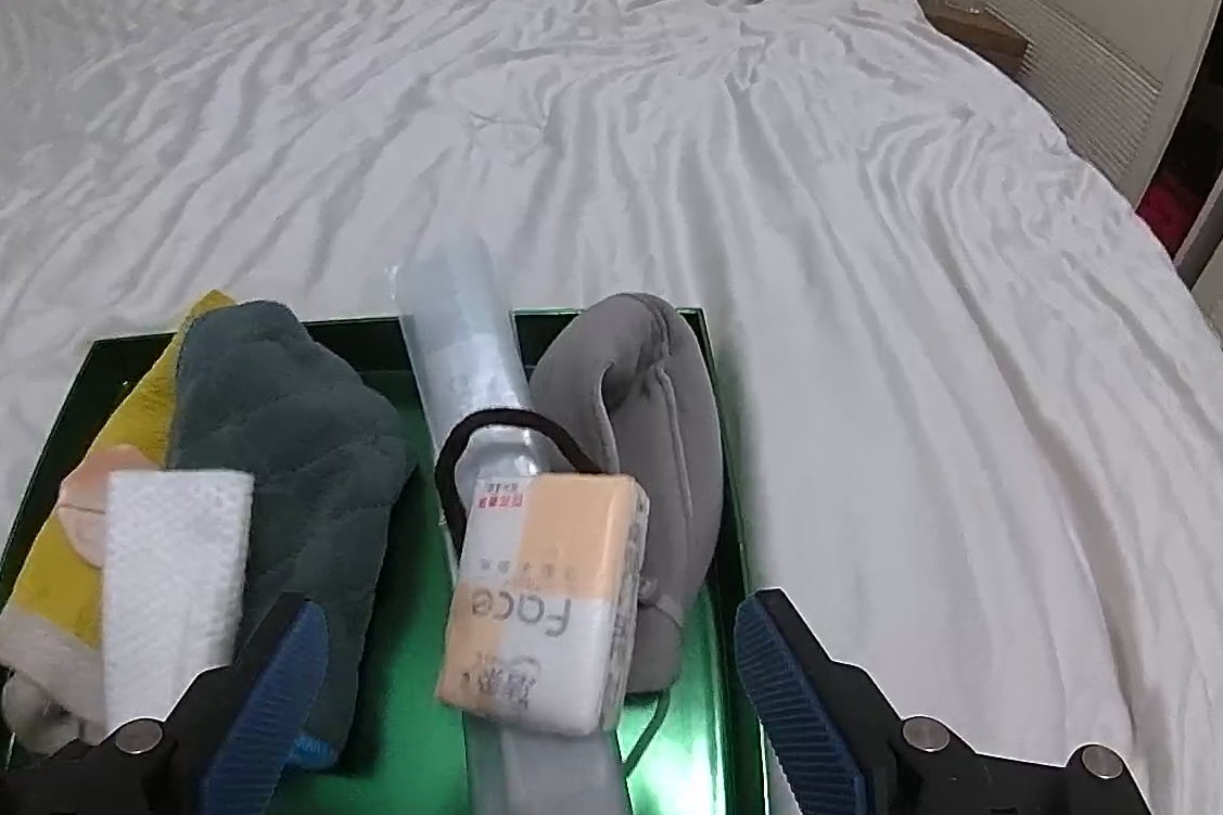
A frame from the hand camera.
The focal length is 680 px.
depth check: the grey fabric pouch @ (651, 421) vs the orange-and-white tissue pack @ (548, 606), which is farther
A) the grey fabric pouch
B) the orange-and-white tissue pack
A)
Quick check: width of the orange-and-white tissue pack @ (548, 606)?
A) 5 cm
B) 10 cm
A)
